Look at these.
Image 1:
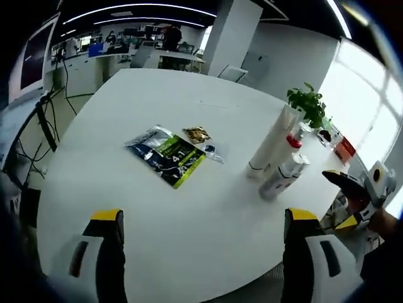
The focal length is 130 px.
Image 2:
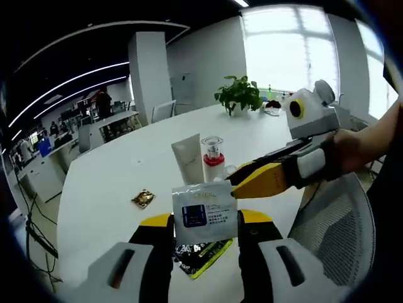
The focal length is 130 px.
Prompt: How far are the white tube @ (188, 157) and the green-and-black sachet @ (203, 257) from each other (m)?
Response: 0.201

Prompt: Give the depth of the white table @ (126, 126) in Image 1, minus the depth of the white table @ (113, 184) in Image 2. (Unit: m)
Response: -0.107

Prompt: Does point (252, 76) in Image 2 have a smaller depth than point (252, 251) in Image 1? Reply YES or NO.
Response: NO

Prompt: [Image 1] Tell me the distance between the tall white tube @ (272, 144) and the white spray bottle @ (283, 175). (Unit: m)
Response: 0.065

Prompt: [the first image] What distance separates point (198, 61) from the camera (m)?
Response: 2.068

